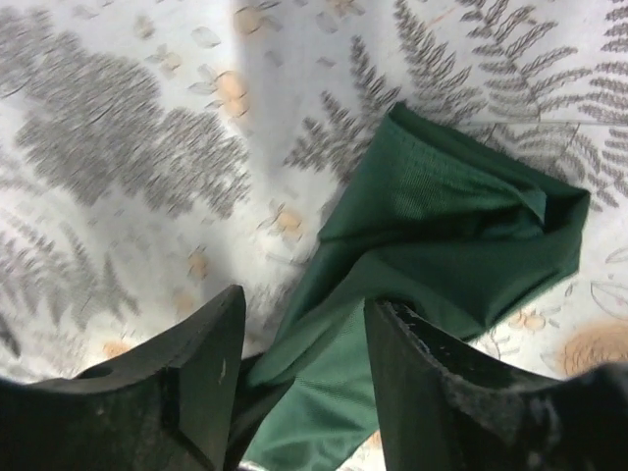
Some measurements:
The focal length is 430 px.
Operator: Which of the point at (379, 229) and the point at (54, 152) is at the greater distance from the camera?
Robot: point at (54, 152)
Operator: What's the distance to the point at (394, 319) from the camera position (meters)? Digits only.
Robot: 0.105
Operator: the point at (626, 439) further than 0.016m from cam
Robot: yes
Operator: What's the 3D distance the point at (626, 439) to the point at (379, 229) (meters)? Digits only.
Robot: 0.133
